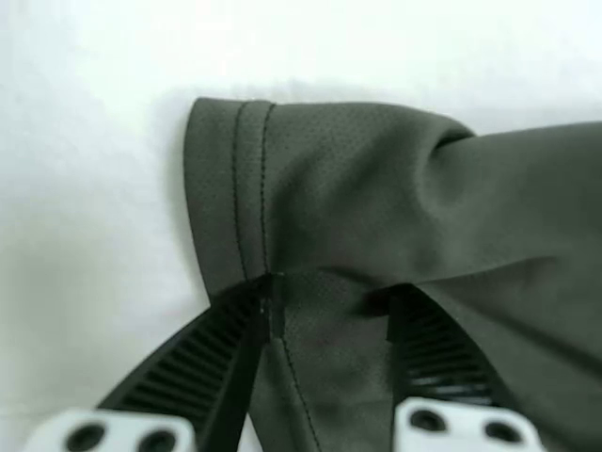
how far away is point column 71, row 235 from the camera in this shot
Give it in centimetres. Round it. Maybe 12cm.
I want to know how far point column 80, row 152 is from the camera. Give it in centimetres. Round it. Somewhere near 12cm.
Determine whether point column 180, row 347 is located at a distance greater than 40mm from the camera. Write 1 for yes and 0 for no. 1
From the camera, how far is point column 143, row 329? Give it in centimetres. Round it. Approximately 14cm.
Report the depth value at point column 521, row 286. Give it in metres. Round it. Close to 0.14m.
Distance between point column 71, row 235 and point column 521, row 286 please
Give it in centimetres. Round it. approx 14cm
